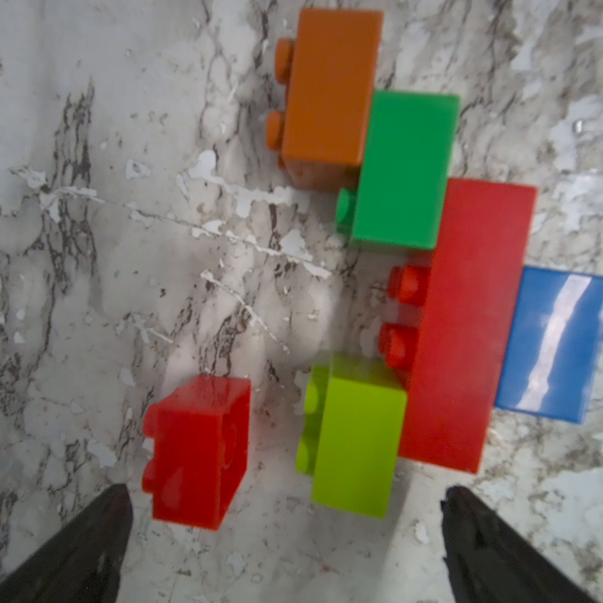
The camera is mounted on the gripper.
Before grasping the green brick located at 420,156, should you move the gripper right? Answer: yes
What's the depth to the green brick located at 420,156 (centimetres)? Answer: 7.4 centimetres
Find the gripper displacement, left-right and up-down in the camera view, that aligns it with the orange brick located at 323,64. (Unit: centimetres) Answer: right by 0.9 centimetres, then up by 10.0 centimetres
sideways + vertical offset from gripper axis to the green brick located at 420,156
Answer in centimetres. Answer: right by 3.0 centimetres, then up by 8.2 centimetres
